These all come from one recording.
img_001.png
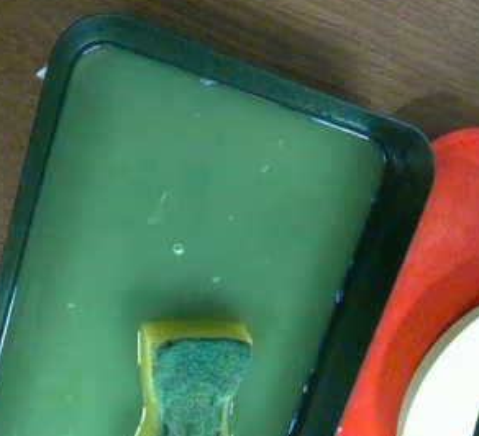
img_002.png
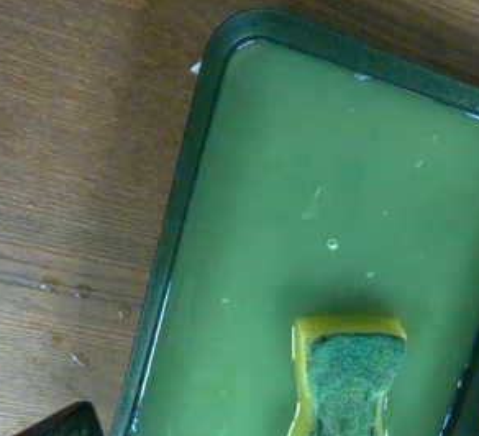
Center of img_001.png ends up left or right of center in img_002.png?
Right
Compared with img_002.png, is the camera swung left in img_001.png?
No
